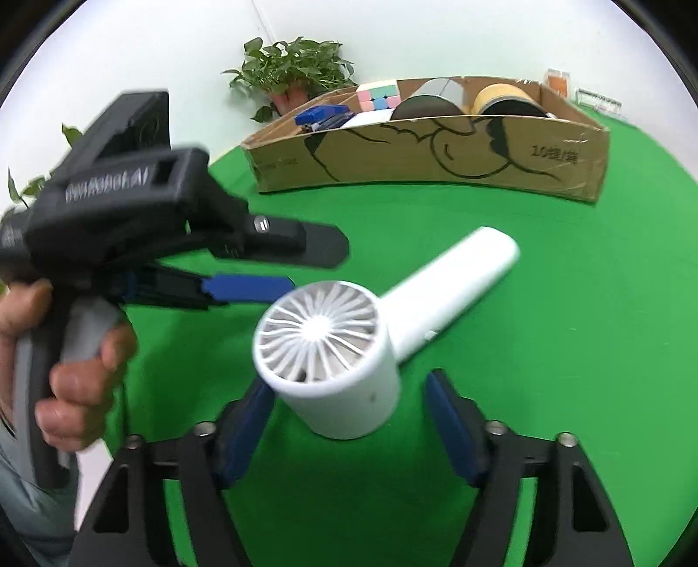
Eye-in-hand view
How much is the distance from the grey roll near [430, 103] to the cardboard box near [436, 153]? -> ~5.1 cm
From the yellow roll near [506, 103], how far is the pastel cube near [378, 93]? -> ~19.1 cm
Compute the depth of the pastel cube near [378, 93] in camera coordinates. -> ~28.3 cm
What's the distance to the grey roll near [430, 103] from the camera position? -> ~19.0 cm
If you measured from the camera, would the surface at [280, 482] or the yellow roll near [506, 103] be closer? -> The surface at [280, 482]
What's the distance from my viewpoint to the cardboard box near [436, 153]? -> ~21.5 cm
